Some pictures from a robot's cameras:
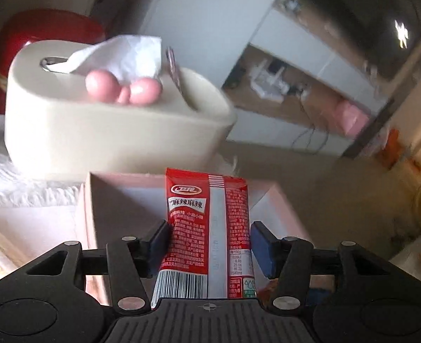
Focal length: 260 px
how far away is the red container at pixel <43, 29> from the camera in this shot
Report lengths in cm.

37.9

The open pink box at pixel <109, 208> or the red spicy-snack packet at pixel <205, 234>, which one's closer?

red spicy-snack packet

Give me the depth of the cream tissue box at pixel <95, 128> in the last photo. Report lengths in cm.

18.5

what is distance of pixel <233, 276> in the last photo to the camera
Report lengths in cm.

12.4

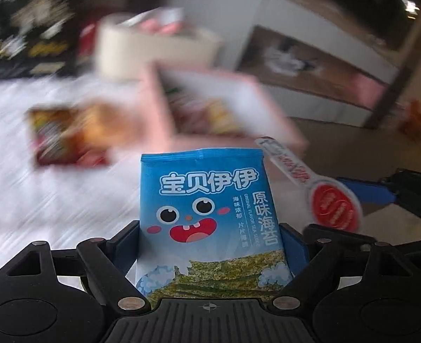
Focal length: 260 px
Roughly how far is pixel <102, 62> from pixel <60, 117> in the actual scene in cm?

15.8

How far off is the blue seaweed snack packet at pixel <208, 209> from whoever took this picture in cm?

13.5

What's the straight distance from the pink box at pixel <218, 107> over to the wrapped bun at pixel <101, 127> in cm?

18.6

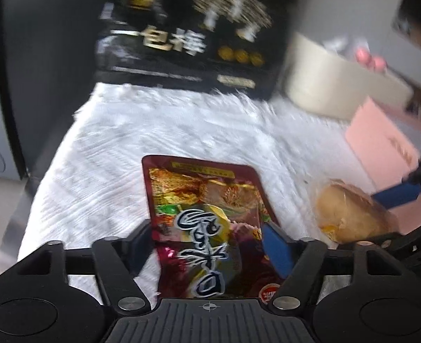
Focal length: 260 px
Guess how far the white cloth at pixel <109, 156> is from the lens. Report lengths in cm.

19.6

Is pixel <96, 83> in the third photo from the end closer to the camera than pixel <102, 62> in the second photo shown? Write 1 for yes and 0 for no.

1

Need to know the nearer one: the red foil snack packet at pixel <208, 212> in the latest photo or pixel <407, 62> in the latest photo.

red foil snack packet at pixel <208, 212> in the latest photo

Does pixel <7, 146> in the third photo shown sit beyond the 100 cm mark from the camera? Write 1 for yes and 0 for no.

0

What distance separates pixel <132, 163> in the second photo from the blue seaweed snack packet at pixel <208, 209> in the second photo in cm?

18.8

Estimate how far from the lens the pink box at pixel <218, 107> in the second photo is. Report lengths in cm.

39.0

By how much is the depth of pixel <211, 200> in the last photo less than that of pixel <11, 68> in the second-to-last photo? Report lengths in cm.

15.3

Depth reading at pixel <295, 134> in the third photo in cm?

29.2

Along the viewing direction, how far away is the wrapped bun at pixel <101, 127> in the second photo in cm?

27.0

